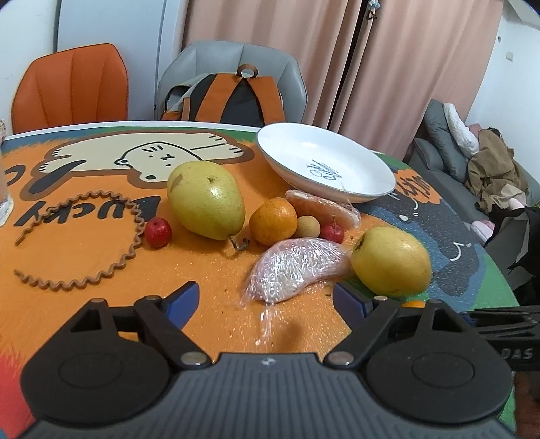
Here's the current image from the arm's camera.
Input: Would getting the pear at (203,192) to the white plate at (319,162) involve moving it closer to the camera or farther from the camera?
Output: farther
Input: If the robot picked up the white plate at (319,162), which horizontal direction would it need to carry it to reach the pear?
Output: left
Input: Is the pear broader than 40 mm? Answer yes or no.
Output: yes
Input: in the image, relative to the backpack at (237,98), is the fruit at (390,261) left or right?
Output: right
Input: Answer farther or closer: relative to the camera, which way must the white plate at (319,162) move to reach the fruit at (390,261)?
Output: closer
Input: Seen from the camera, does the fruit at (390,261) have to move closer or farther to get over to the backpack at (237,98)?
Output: farther
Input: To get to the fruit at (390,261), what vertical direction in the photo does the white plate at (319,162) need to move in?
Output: down
